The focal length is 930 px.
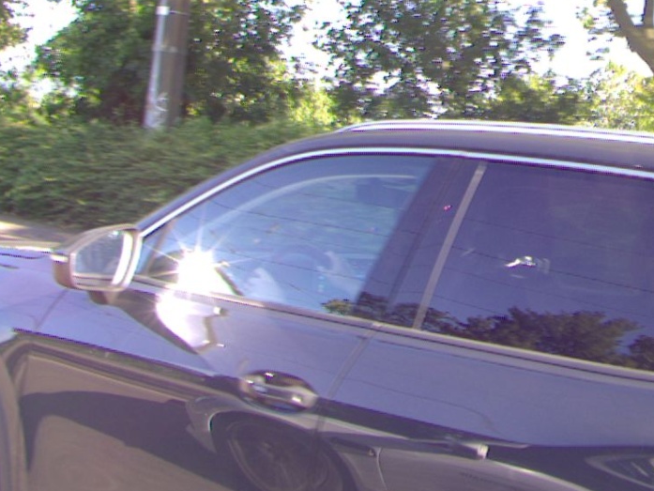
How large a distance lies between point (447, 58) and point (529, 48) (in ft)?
4.58

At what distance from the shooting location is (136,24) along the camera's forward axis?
15.1m

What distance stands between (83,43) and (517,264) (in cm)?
1258

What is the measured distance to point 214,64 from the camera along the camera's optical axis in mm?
16757

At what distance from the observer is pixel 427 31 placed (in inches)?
499

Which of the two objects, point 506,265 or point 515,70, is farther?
point 515,70

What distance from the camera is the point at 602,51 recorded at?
1659 centimetres

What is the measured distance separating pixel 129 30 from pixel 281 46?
3.12 m

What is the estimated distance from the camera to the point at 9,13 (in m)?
23.5

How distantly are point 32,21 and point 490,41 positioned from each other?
14435 millimetres

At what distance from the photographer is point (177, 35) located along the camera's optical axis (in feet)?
46.7

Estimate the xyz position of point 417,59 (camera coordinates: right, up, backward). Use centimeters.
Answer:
(122, 242, -1259)

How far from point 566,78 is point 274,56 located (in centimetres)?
489

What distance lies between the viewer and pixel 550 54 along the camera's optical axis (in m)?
14.0

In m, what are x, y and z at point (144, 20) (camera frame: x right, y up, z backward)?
(-2.65, 3.32, -15.08)

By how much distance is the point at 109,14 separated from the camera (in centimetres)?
1515

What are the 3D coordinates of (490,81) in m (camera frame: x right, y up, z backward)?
(2.41, 2.35, -13.61)

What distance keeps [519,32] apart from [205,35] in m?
5.03

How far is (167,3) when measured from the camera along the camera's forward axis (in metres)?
14.2
